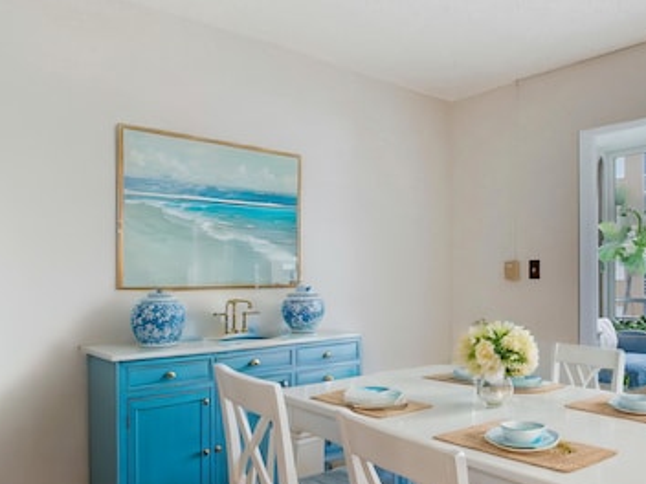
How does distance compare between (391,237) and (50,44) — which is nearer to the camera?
(50,44)

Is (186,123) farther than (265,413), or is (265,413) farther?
(186,123)

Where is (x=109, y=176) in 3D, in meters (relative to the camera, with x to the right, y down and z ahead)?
(-1.02, -0.30, 2.93)

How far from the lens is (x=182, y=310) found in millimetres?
2791

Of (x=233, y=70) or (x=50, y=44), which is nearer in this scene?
(x=50, y=44)

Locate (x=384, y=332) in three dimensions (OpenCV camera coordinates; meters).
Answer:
(0.44, 0.64, 4.00)

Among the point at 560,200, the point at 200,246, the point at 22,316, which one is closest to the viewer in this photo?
the point at 22,316

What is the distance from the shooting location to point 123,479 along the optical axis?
2489 mm

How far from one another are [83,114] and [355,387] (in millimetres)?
1820

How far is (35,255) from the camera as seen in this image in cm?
273

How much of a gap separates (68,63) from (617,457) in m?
2.77

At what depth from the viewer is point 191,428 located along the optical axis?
2680 millimetres

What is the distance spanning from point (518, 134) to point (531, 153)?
168mm

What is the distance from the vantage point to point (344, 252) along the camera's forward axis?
3814 mm

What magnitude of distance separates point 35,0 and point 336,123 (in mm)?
1742

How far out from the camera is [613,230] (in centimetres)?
516

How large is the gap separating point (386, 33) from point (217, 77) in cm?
96

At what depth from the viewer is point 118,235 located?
9.61ft

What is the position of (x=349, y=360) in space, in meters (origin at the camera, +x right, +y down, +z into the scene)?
(0.16, 0.68, 3.26)

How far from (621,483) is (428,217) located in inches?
126

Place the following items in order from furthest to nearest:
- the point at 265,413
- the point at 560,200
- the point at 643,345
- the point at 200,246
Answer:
the point at 643,345 > the point at 560,200 > the point at 200,246 > the point at 265,413

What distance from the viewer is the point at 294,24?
3.25 meters

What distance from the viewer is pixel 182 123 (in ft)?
10.4
